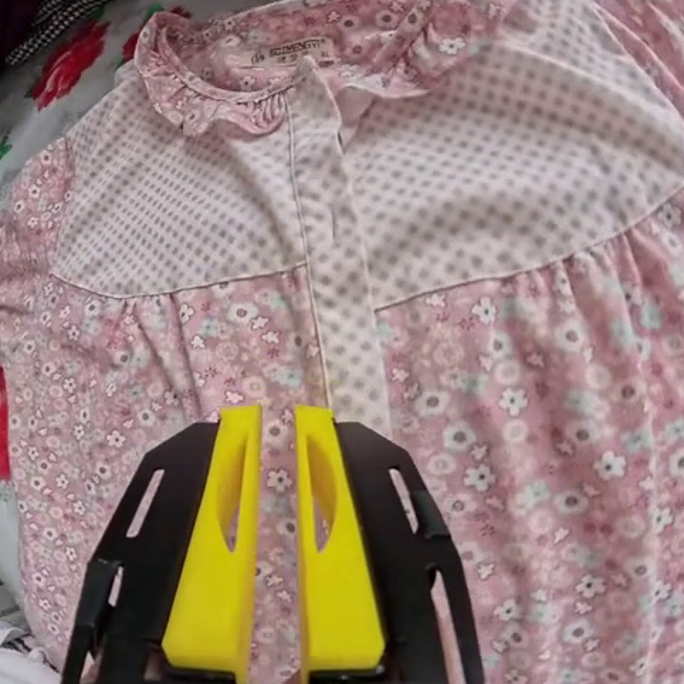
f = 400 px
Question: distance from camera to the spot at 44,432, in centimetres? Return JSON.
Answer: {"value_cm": 22.6}

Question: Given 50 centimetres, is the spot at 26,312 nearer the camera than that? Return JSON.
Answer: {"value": true}

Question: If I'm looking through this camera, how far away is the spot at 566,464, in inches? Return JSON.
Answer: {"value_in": 5.8}

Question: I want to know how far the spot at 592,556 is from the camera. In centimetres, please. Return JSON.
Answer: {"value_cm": 13.8}

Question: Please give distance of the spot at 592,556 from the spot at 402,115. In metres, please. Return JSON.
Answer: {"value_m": 0.216}

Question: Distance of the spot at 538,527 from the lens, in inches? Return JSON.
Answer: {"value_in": 5.7}

